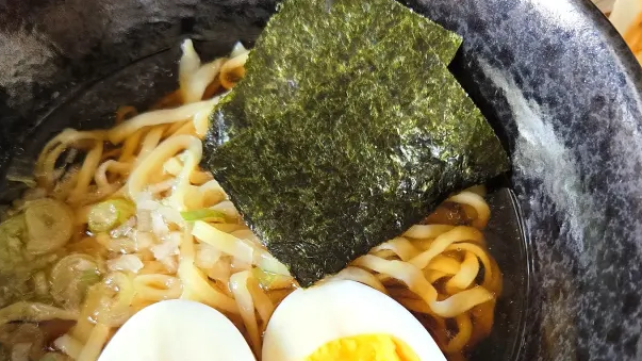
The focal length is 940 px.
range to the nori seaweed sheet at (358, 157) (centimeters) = 20.8
